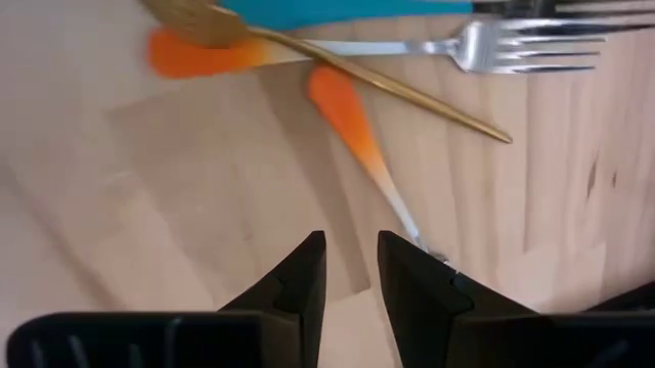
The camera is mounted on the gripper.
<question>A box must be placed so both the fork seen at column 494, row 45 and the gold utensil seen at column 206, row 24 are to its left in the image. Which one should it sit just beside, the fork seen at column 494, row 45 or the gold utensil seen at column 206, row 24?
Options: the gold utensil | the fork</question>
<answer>the fork</answer>
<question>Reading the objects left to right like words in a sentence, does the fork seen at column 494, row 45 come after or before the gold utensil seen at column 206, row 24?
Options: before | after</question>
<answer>after</answer>
